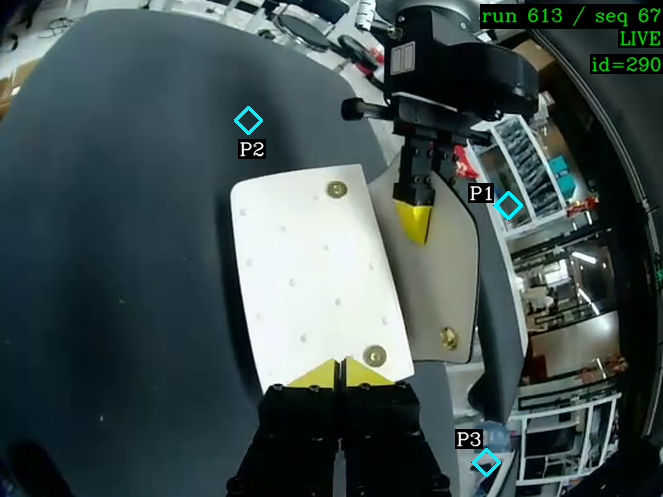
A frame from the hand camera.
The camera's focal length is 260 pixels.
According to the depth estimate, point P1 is 248.3cm from the camera.
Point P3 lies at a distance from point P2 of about 187.1cm.
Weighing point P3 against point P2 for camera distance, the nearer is point P2.
